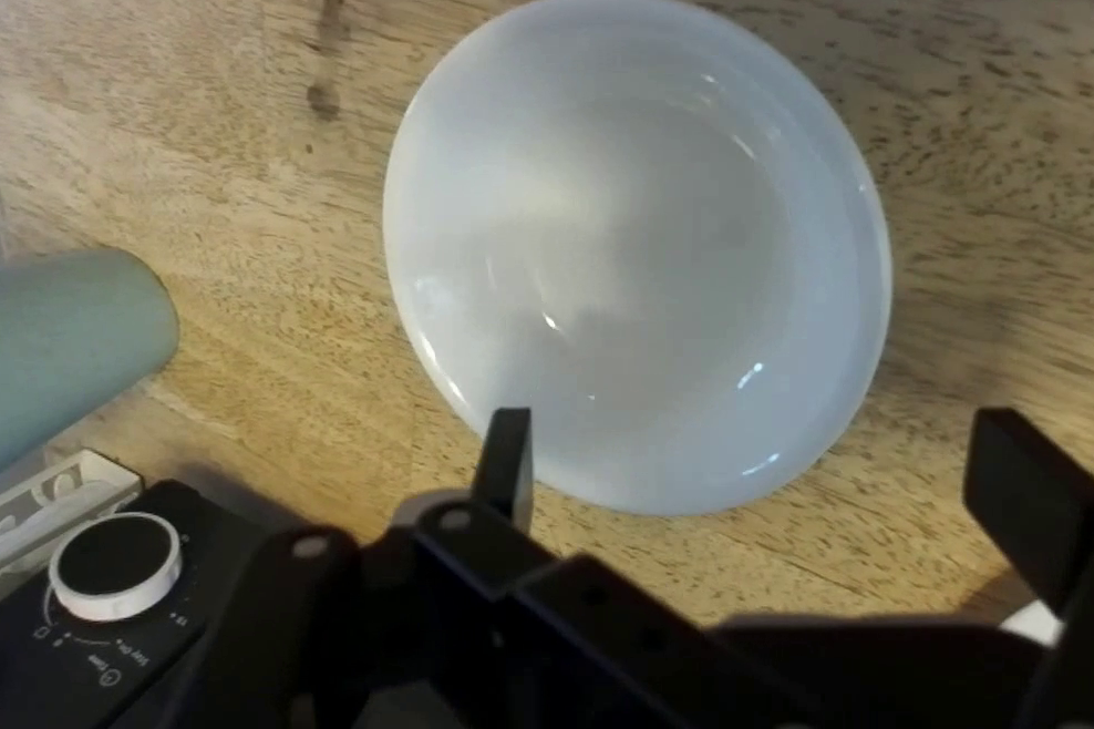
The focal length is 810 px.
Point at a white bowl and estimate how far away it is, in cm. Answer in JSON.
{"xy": [636, 243], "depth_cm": 23.5}
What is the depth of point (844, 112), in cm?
20.2
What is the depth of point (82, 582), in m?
0.29
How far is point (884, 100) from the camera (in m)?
0.20
